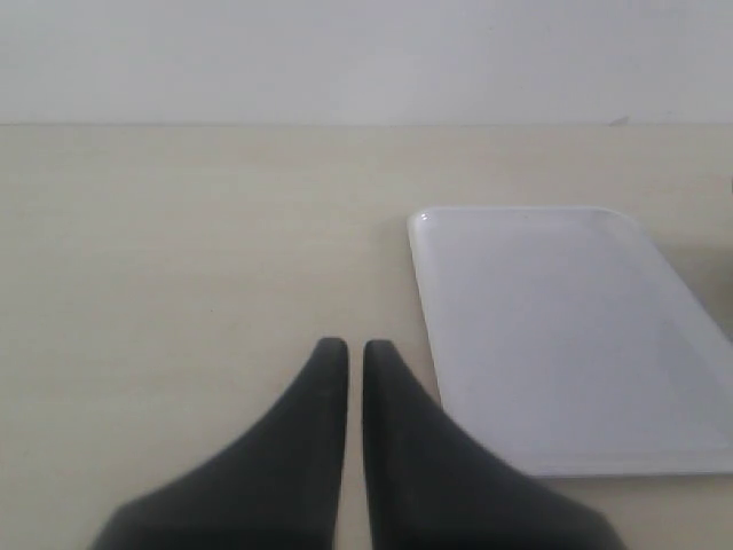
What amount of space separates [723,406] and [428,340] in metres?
0.177

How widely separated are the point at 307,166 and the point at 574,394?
34.4 centimetres

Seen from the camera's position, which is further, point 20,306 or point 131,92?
point 131,92

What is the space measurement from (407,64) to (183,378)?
0.425 metres

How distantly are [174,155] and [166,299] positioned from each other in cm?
23.7

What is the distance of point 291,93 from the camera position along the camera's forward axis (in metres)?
0.633

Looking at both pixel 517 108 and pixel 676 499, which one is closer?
pixel 676 499

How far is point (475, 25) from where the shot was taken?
1.973ft

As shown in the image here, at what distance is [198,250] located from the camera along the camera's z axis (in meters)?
0.452

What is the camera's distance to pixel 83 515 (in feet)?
0.897

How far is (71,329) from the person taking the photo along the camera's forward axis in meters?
0.376

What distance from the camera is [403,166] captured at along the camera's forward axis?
0.582 metres

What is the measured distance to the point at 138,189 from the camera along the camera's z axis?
52.7 centimetres

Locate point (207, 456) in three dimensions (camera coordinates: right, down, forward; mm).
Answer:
(-82, 110, 300)

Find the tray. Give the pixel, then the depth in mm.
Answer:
(561, 332), 386 mm

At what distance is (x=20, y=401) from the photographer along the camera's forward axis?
1.073 ft

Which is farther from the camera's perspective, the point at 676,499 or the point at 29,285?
the point at 29,285

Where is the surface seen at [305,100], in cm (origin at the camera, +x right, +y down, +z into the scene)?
(-6.6, -16.9, 64.0)
